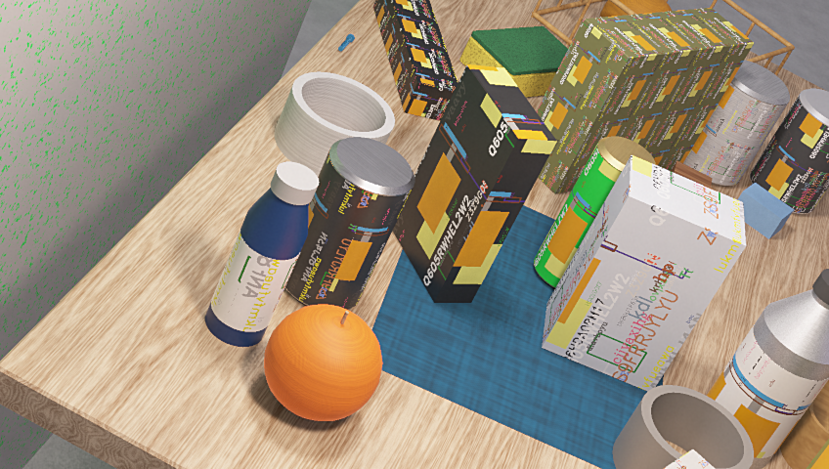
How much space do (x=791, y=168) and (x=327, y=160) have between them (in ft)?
2.026

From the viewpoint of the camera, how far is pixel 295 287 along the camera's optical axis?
3.799 ft

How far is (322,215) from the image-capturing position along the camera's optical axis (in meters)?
1.123

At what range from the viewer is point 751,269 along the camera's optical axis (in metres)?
1.463

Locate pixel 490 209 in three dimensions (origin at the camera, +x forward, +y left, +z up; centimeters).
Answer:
(118.0, -5.7, 1.9)

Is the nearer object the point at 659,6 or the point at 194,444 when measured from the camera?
the point at 194,444

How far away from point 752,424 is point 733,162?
424 mm

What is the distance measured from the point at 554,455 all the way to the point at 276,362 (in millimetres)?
233

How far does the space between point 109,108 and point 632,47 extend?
47.4cm

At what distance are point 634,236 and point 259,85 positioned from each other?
921mm

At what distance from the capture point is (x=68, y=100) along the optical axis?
1.295 m

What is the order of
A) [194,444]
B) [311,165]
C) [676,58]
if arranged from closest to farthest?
[194,444]
[311,165]
[676,58]

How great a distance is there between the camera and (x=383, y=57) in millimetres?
1513

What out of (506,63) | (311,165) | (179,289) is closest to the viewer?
(179,289)

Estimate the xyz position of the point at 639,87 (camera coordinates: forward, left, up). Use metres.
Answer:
(1.397, -0.202, 0.132)

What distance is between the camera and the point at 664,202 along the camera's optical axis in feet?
3.813

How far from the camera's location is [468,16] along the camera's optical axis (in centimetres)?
165.5

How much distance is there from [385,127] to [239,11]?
44.0 cm

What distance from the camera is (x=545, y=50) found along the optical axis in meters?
1.575

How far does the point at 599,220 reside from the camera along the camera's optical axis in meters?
1.218

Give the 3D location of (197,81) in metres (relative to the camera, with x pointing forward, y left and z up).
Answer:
(1.678, 0.233, 0.165)

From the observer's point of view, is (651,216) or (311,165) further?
(311,165)
